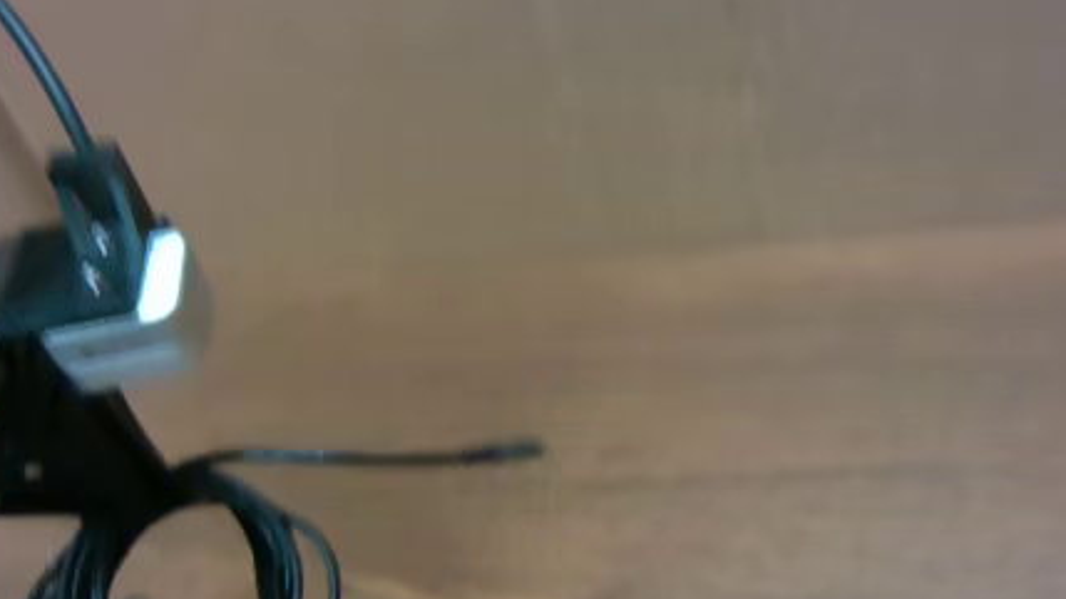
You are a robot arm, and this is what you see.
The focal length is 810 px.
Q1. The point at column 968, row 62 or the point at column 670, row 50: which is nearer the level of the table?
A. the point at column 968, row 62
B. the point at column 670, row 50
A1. A

